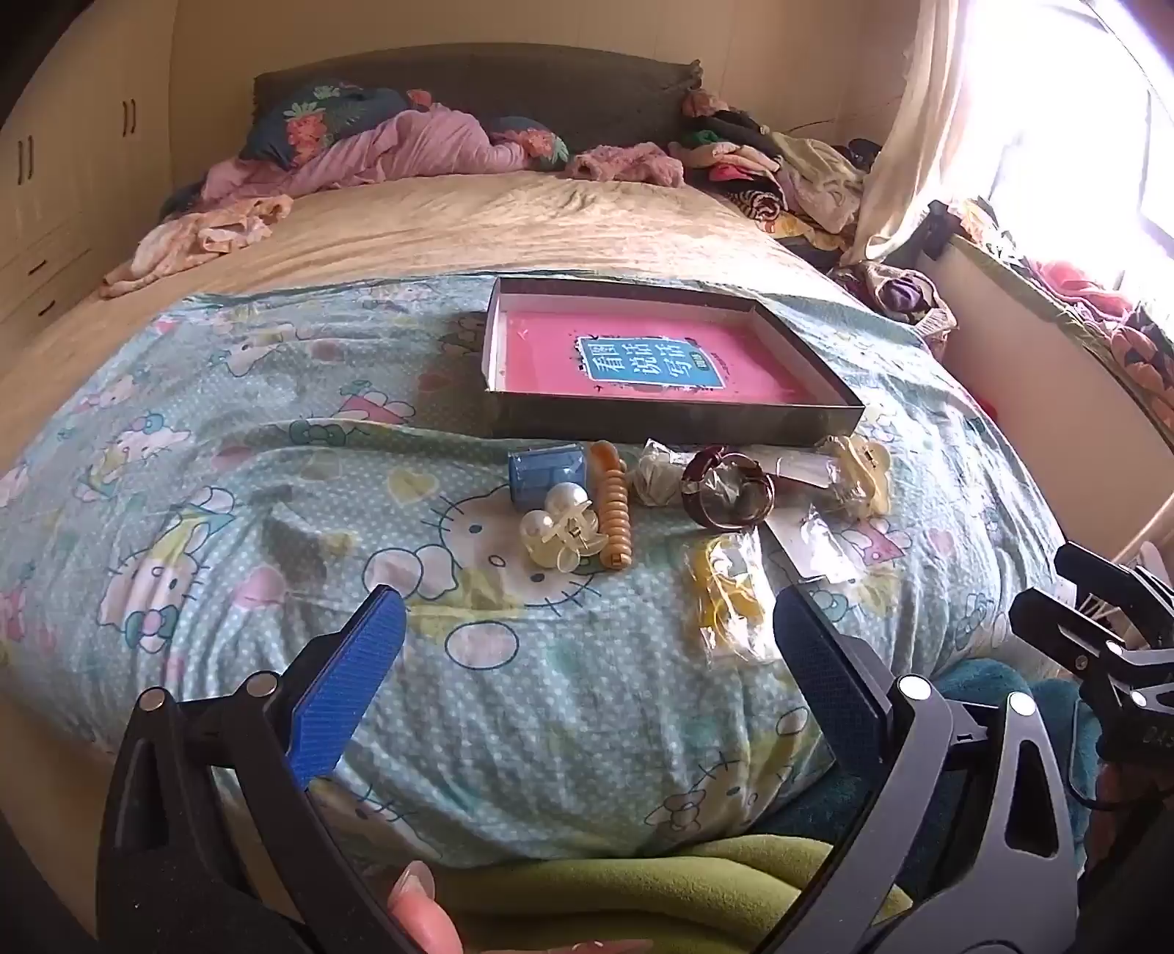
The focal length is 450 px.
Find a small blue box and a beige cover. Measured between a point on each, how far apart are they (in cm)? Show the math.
Small blue box: pixel (536, 472), depth: about 24.6 cm
Beige cover: pixel (523, 220), depth: about 77.0 cm
Difference in the image plane: about 48.6 cm
Depth difference = 77.0 - 24.6 = 52.4 cm
Distance = sqrt(difference in the image plane^2 + depth difference^2) = sqrt(48.6^2 + 52.4^2) = 71.5 cm
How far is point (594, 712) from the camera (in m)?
0.19
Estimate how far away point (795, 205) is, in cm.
147.3
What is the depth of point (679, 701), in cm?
19.6
